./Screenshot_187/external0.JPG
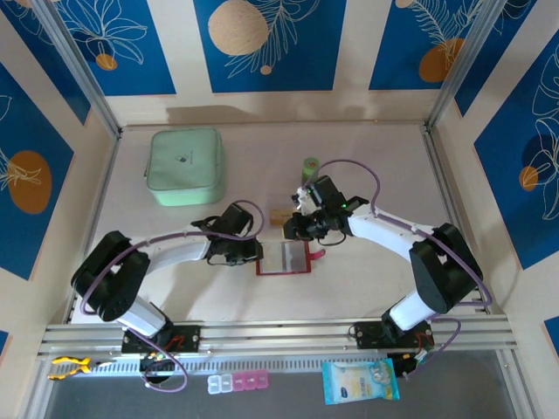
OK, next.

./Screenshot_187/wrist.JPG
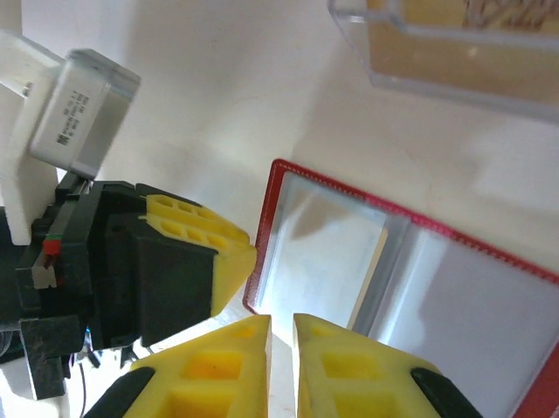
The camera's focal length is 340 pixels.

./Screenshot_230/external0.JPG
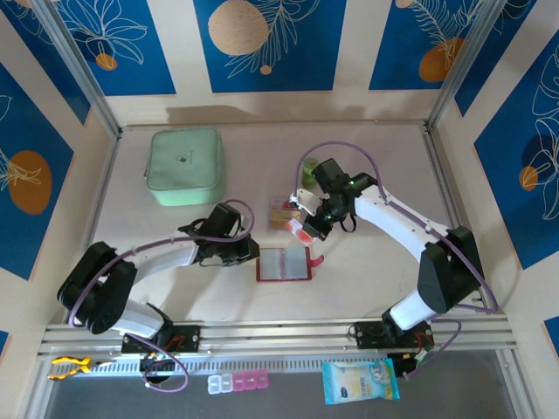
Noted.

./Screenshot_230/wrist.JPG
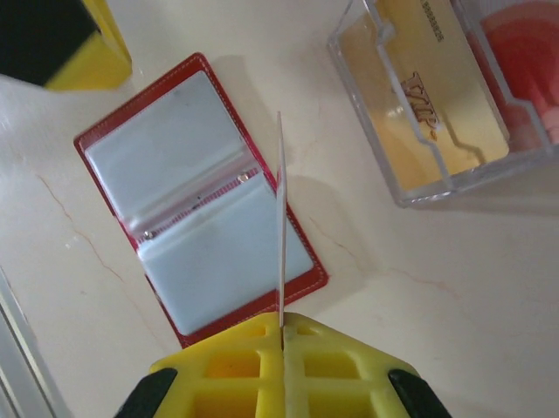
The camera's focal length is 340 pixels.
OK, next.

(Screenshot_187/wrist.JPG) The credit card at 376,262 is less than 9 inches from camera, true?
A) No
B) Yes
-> B)
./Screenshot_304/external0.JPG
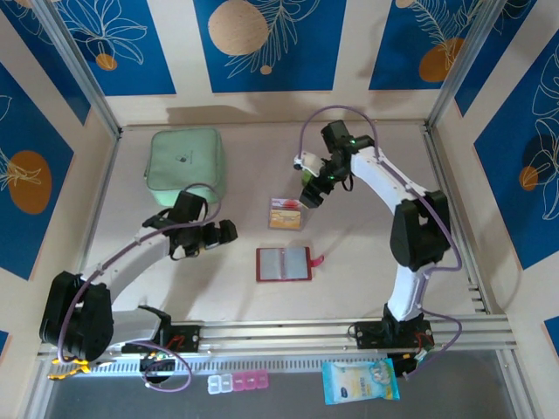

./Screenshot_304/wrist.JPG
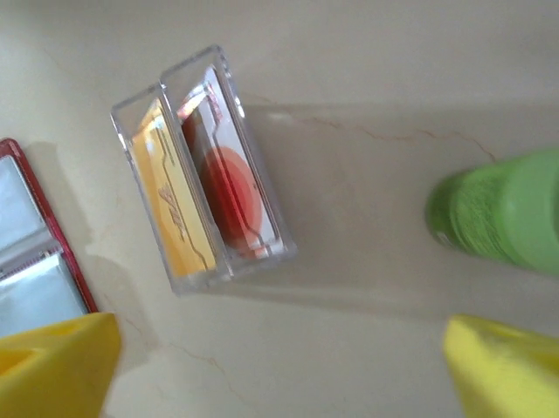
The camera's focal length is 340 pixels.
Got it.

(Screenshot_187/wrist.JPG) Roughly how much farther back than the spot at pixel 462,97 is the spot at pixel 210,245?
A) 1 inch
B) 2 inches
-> A)
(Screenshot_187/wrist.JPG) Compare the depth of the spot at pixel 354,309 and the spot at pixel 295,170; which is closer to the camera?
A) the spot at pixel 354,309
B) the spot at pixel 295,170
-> A)
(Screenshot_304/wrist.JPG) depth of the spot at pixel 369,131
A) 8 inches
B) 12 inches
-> A)
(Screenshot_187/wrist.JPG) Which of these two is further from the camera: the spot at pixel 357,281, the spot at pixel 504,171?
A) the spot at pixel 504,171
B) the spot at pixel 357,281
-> B)
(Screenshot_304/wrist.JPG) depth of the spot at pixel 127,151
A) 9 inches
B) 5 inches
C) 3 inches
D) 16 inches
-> A)
